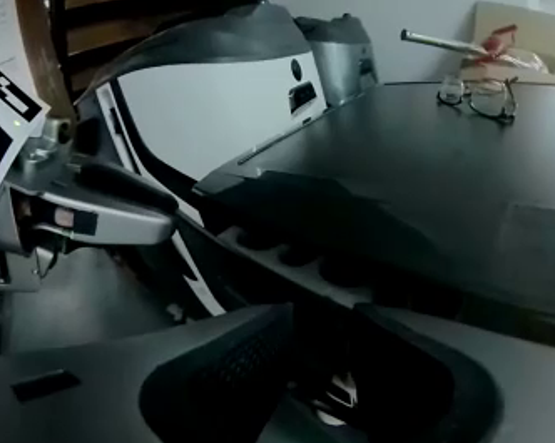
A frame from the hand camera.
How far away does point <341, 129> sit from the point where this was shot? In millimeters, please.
~259 millimeters
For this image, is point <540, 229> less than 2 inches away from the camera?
No
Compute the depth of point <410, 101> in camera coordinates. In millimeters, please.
~329 millimeters
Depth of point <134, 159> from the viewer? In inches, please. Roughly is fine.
~22 inches
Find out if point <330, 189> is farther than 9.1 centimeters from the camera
Yes
